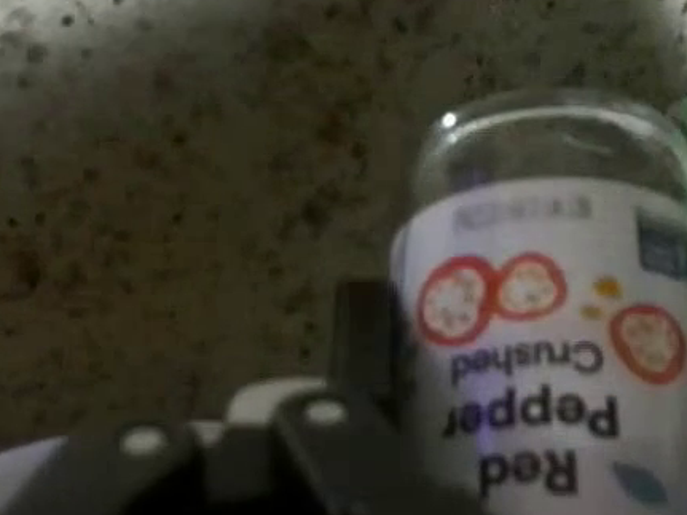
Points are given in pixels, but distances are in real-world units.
Between the spot at (596, 356) and the spot at (356, 316), the distance is 3.0 cm.
The spot at (617, 466) sits 13.4 cm from the camera.
From the lens, the spot at (399, 396) is about 15.2 cm away.
The depth at the spot at (86, 413) is 26.4 cm.
The distance from the camera to the spot at (356, 316) is 15.0 cm.
From the viewpoint of this photo, the spot at (596, 356) is 14.0 cm away.
Relative to the camera, the spot at (139, 23) sits at a depth of 23.0 cm.
